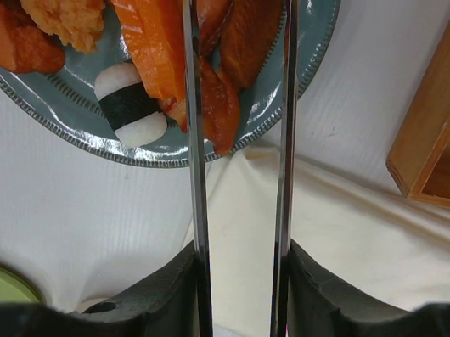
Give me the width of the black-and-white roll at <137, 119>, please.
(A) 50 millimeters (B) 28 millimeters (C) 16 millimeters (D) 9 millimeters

B

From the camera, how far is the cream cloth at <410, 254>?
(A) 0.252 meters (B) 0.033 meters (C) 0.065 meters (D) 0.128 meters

A

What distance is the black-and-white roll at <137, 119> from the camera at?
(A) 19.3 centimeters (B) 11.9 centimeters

A

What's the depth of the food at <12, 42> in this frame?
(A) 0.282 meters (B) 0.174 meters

B

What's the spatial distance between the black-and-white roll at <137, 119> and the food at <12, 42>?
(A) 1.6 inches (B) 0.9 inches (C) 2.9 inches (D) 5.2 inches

C

